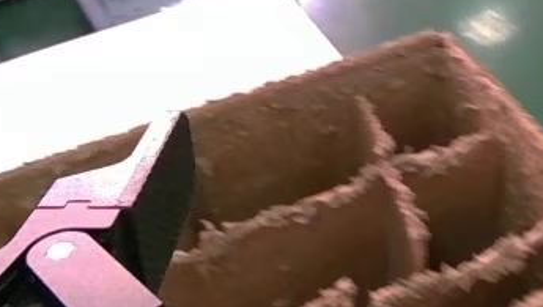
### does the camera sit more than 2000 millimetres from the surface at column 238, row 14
no

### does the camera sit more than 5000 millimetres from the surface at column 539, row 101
no

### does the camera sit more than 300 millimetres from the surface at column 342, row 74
yes

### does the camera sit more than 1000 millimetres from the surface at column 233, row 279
no

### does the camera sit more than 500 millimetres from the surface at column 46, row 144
yes

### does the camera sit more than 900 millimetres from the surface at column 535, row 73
yes

